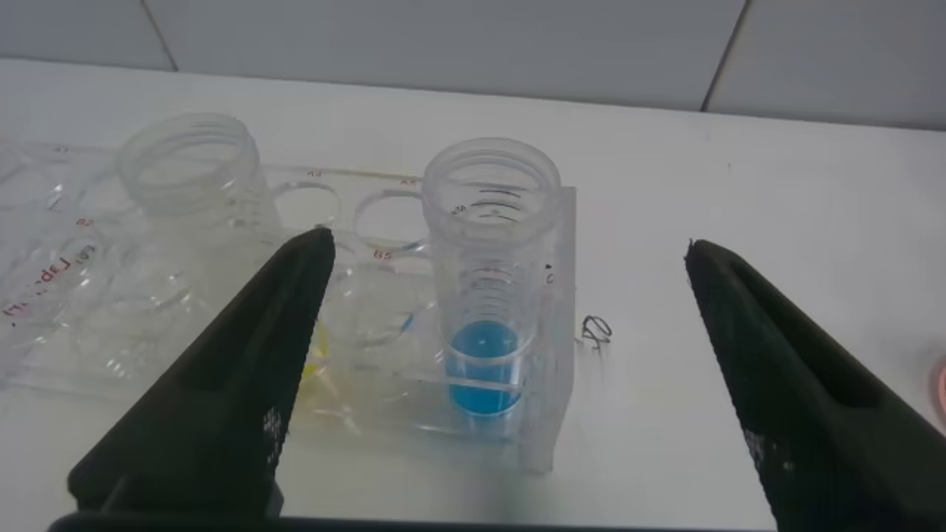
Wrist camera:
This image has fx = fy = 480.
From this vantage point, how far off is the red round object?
About 20.8 centimetres.
